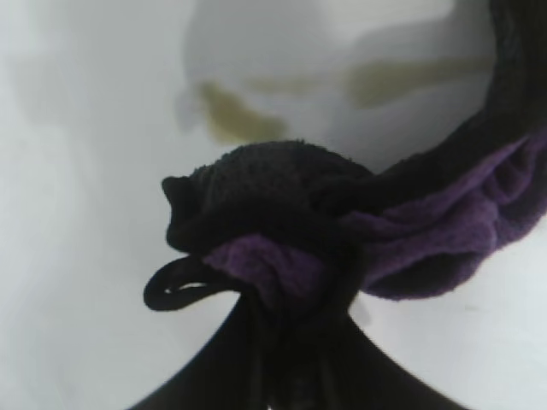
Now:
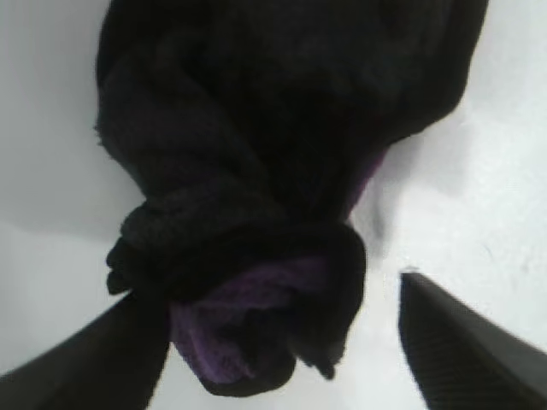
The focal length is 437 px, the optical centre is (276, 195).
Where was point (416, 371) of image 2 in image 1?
on the gripper
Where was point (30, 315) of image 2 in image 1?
hidden
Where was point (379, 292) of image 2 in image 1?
out of view
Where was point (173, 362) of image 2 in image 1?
[377, 312]
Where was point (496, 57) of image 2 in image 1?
out of view
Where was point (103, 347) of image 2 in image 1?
on the gripper
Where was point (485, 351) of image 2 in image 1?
on the gripper
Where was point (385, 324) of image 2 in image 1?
out of view
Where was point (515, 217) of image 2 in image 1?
out of view
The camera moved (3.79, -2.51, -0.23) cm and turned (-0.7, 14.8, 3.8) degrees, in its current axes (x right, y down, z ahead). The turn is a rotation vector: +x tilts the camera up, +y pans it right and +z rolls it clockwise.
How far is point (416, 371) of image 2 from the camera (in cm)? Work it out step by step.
Same point in image 1: it moves with the camera, so can't triangulate
Depth by eye: about 11.0 cm
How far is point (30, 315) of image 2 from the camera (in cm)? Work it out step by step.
Same point in image 1: hidden, so can't triangulate
Depth by eye: about 16.9 cm
